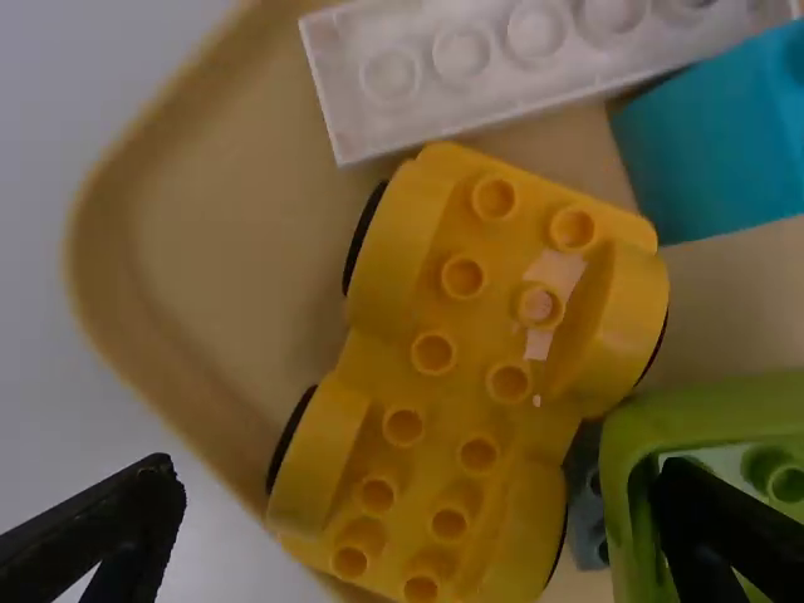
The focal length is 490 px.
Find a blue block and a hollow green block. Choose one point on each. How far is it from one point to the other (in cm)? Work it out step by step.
Blue block: at (711, 143), depth ≈ 9.5 cm
Hollow green block: at (623, 503), depth ≈ 8.4 cm
Offset across the image ≈ 6.9 cm
Depth offset = 9.5 - 8.4 = 1.1 cm
Total distance = √(offset across the image² + depth offset²) = √(6.9² + 1.1²) = 7.0 cm
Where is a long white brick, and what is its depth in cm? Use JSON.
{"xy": [539, 55], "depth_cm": 10.5}
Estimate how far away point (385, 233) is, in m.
0.090
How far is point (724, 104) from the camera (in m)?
0.091
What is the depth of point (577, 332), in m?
0.092
